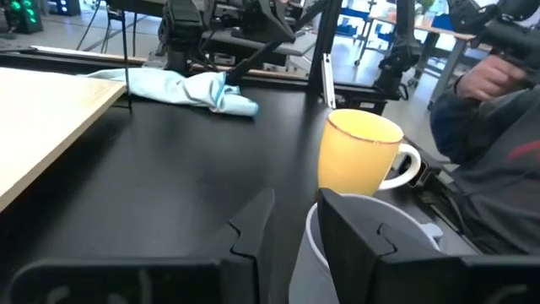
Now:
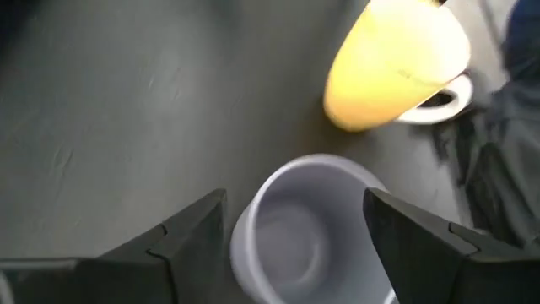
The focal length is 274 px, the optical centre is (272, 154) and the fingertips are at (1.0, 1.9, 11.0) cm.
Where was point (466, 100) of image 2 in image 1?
[419, 158]
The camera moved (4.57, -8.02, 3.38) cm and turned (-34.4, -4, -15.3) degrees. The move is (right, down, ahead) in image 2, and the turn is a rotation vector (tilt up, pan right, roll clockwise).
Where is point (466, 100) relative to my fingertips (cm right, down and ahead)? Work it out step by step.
Same point in image 1: (419, 158)
Lens distortion: small
Without the rotation = (419, 158) rotated by (34.4, 4, 15.3) degrees = (486, 26)
Parallax in y = 26 - 100 = -74 px
Pixels from centre = 26 - 154 = -128 px
Depth = (focal length * move down - pixels from centre * move ahead) / parallax = (274 * (-8.02) - (-128) * 3.38) / (-74) = (-2197.48 - (-432.64)) / (-74) = -1764.84 / (-74) = 23.8 cm
Right of the camera ≈ 17.1 cm
Down from the camera ≈ -4.8 cm
Offset = (right, down, depth) - fingertips = (17.1, -4.8, 23.8) - (1.0, 1.9, 11.0) = (16.1, -6.7, 12.8) cm
Between the fingers? no
